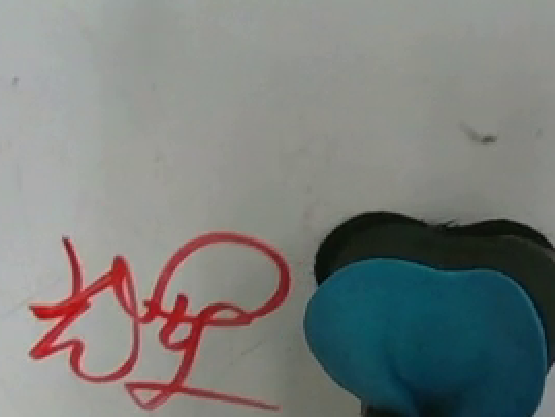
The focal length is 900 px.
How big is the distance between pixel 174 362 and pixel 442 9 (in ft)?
0.257

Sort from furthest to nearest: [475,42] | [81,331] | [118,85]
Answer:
[81,331] → [118,85] → [475,42]

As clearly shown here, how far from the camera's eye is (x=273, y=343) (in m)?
0.154

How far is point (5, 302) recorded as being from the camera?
170mm

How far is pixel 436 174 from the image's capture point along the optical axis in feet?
0.450

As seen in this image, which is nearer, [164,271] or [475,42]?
[475,42]

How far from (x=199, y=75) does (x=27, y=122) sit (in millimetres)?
30

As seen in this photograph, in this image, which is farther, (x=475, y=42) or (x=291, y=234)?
(x=291, y=234)

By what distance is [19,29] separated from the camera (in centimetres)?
14.7

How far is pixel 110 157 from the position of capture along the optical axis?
152mm

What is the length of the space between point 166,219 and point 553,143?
0.212ft

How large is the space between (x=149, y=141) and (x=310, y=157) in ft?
0.085

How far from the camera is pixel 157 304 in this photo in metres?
0.162

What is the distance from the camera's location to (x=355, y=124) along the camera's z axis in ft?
0.451

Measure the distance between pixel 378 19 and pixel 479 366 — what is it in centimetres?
5.0

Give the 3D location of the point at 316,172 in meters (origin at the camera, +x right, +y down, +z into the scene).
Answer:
(0.007, -0.005, 0.144)

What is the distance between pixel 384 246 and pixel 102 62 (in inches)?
2.03

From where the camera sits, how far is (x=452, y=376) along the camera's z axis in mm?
119

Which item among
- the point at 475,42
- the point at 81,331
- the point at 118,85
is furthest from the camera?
the point at 81,331

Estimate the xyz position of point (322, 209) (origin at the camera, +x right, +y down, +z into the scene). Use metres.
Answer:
(0.008, 0.000, 0.146)

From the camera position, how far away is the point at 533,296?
12.1 centimetres

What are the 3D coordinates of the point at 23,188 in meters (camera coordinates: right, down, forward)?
(-0.040, -0.003, 0.157)
